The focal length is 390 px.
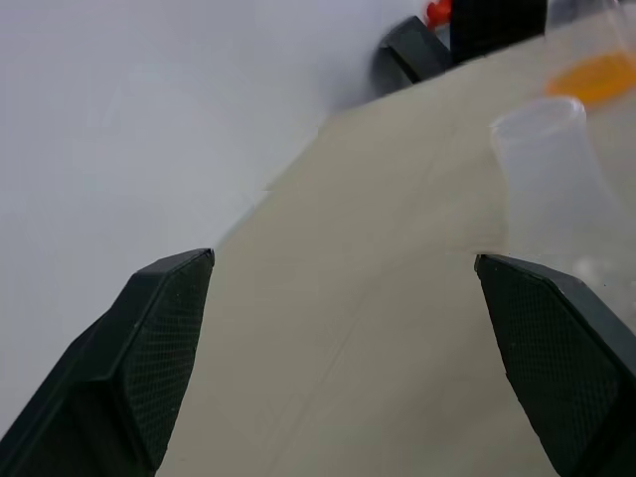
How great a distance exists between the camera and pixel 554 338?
2.74 inches

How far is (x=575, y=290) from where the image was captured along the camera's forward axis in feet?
0.23

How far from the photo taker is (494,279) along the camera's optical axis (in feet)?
0.30

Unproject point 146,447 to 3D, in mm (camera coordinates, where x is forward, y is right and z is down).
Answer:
(63, -28, 34)

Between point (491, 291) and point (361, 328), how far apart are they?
25.9 centimetres

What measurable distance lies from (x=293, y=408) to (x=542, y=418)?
265mm

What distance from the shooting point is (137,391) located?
6.1 centimetres

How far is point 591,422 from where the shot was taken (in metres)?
0.06

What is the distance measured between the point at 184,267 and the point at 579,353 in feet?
0.24

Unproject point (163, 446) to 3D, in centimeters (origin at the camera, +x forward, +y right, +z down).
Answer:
(7.0, -2.8, 3.7)

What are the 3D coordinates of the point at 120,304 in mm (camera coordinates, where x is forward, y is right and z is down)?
(66, -34, 11)

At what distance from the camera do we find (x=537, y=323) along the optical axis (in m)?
0.07

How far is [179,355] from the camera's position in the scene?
0.248 feet

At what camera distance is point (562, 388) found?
6.7 cm

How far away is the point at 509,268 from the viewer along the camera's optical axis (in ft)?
0.28

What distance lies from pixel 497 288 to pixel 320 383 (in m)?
0.25
